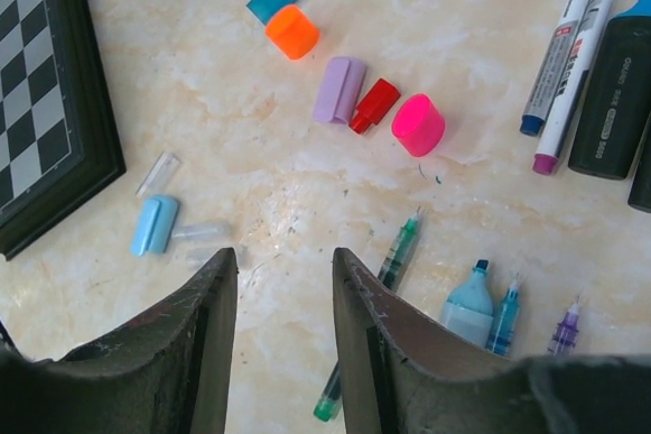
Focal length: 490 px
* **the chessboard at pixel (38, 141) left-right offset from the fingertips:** 0.206m left
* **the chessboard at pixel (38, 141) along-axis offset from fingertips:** 0.204m
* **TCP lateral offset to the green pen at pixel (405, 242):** 0.061m right
